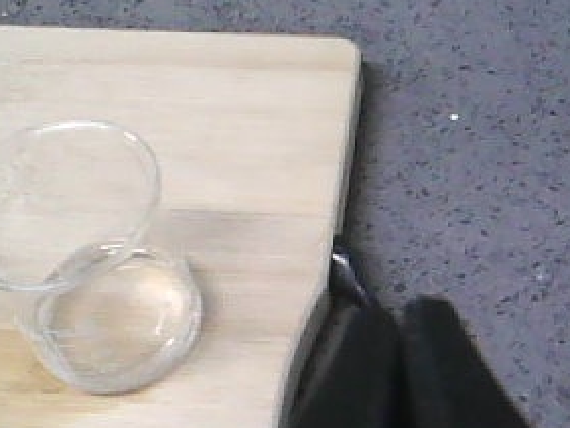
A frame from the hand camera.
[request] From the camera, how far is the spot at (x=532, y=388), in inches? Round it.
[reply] 11 in
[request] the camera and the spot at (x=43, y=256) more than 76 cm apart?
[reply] No
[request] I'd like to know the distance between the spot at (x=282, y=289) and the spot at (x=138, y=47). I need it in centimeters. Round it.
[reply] 12 cm
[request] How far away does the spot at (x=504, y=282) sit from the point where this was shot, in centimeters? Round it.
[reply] 30 cm
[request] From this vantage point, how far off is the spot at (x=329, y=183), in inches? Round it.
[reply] 12 in
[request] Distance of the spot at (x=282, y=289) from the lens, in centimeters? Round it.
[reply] 29 cm
